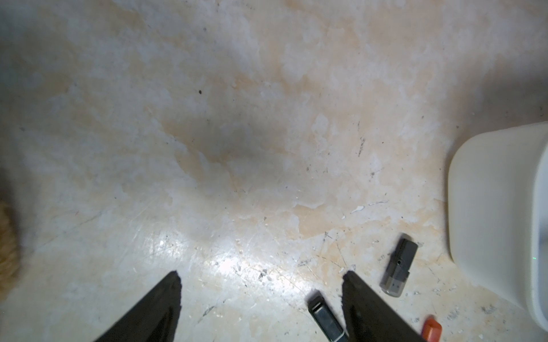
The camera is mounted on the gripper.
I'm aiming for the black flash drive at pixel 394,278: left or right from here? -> right
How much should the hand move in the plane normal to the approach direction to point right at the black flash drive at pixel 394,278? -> right: 12.2 cm, then down: 8.3 cm
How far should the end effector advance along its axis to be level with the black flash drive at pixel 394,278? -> about 5.9 cm
